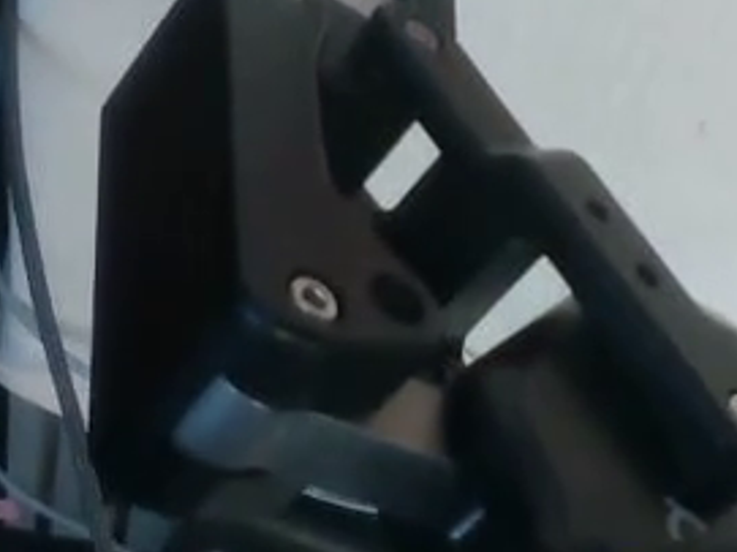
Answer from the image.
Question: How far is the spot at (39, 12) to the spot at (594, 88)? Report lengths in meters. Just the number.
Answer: 0.189

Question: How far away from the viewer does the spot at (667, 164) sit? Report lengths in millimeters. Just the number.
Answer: 589

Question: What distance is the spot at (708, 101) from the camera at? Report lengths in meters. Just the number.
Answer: 0.559

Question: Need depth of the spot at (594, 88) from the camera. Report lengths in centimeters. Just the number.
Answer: 56.2

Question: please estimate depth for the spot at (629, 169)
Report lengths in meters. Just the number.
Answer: 0.593

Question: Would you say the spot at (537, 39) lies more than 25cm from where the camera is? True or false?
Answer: true

